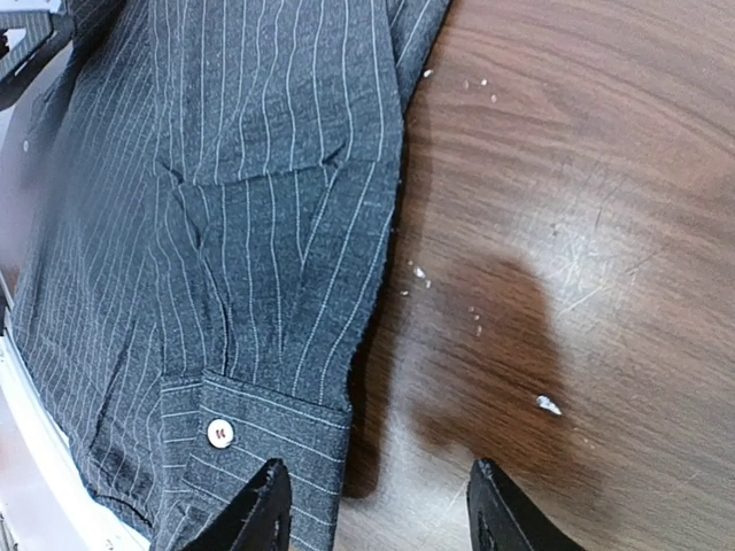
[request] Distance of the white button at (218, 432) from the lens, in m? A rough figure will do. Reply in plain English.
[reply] The white button at (218, 432) is at a depth of 0.14 meters.
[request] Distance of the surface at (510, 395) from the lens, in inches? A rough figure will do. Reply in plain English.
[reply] The distance from the camera to the surface at (510, 395) is 5 inches.
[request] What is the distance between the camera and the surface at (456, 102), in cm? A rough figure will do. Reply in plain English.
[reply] In camera coordinates, the surface at (456, 102) has a depth of 13 centimeters.
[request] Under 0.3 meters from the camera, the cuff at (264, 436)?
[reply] Yep
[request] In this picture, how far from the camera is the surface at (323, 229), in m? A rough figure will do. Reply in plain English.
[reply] The distance from the camera to the surface at (323, 229) is 0.13 meters.
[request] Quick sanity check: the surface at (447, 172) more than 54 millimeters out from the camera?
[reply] Yep
